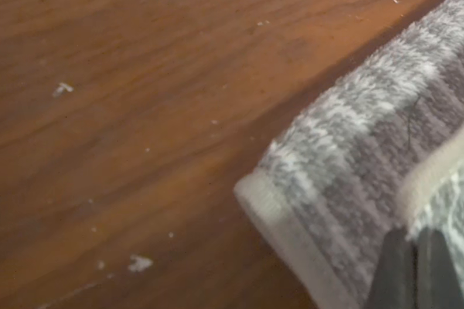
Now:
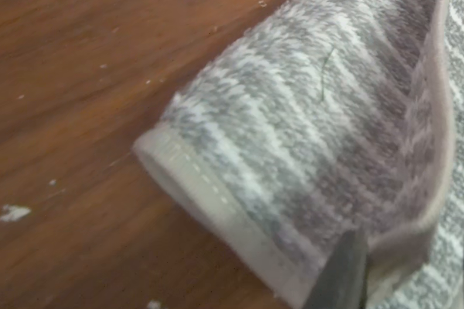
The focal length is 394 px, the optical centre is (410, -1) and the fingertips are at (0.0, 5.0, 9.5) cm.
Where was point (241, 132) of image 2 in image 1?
[328, 183]
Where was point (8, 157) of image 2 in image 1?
[136, 208]
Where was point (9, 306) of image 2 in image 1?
out of view
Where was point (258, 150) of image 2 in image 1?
[344, 202]
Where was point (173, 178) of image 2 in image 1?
[265, 226]
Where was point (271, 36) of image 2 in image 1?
[359, 87]
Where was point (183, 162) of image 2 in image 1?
[274, 211]
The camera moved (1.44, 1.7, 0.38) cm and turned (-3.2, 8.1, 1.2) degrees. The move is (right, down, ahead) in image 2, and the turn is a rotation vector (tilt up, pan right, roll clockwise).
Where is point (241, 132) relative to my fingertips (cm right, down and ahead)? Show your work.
In image 1: (328, 183)
Lens distortion: small, but non-square pixels can throw off triangulation
Depth ≈ 13.3 cm
Right of the camera ≈ -5.7 cm
Down from the camera ≈ 4.2 cm
Offset = (right, down, depth) − fingertips = (-5.7, 4.2, 13.3) − (0.0, 5.0, 9.5) = (-5.7, -0.8, 3.8) cm
Between the fingers? no
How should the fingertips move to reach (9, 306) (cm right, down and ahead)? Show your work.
In image 1: out of view, so can't triangulate
Depth ≈ 10.7 cm
Right of the camera ≈ -11.0 cm
Down from the camera ≈ 7.8 cm
Offset = (right, down, depth) − fingertips = (-11.0, 7.8, 10.7) − (0.0, 5.0, 9.5) = (-11.0, 2.8, 1.2) cm
Between the fingers? no
